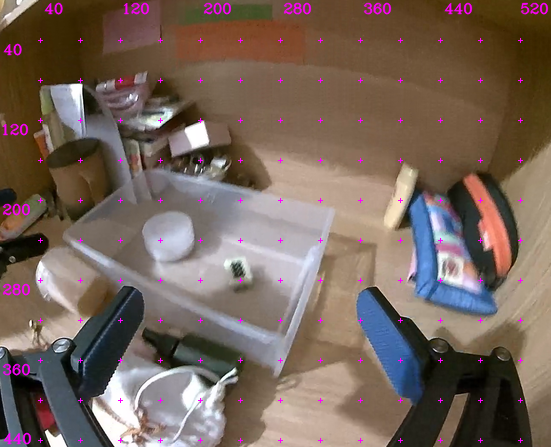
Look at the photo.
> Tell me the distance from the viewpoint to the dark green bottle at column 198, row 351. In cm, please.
18.6 centimetres
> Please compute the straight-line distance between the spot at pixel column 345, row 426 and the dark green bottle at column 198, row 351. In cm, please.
14.3 centimetres
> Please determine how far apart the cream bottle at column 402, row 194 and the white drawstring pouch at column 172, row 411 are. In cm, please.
35.9 centimetres
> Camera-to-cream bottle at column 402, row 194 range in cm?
33.7 centimetres
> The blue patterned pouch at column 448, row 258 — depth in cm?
24.7 centimetres
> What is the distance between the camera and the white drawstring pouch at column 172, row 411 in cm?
13.2 centimetres
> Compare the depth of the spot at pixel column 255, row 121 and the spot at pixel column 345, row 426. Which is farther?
the spot at pixel column 255, row 121
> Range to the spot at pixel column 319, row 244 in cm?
23.4 centimetres
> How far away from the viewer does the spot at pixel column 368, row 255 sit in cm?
33.3 centimetres
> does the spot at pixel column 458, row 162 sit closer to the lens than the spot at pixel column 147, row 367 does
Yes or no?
no
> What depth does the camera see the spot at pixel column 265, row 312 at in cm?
25.7 centimetres
